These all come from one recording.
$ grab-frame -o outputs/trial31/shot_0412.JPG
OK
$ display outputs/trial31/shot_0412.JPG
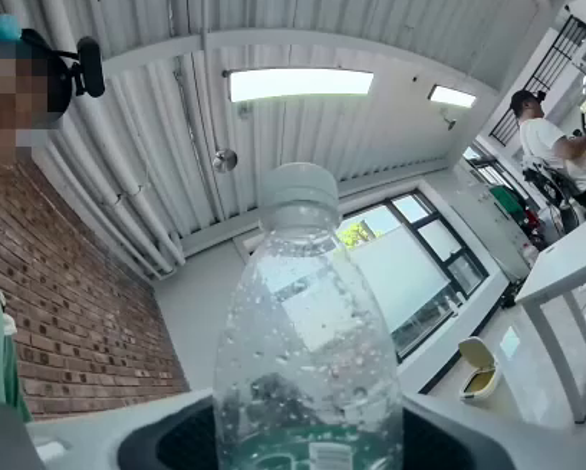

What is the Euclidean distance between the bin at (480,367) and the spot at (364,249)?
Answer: 2.29 m
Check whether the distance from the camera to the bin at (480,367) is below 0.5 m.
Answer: no
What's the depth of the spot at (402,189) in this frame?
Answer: 3.73 m
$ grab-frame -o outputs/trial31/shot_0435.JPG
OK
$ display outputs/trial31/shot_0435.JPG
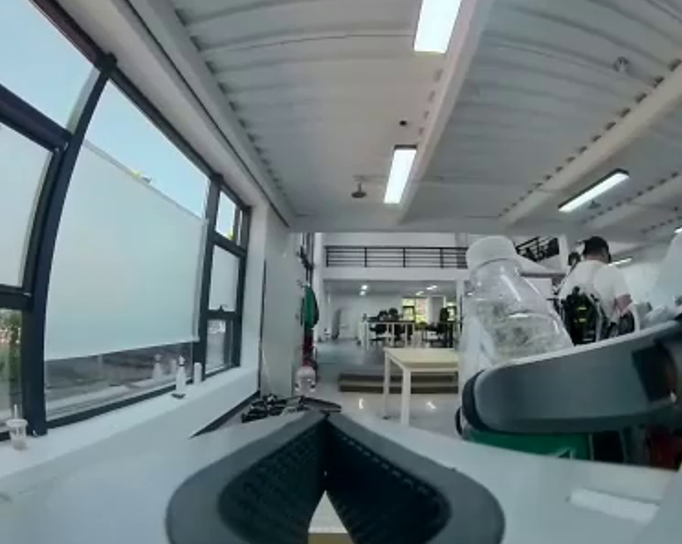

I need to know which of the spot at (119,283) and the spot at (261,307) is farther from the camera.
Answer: the spot at (261,307)
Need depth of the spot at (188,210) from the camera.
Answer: 2.32 m
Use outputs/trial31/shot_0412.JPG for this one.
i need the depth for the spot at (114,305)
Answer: 1.18 m
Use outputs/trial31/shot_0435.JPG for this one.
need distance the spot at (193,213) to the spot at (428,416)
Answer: 3.21 m
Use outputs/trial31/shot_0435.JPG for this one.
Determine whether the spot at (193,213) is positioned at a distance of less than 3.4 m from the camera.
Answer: yes
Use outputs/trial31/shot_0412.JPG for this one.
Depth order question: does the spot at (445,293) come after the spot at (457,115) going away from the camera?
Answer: no
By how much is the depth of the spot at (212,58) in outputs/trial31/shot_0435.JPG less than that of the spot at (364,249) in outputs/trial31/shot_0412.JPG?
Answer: 1.46 m
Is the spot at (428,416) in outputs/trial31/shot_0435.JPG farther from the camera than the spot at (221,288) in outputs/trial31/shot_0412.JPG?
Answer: yes
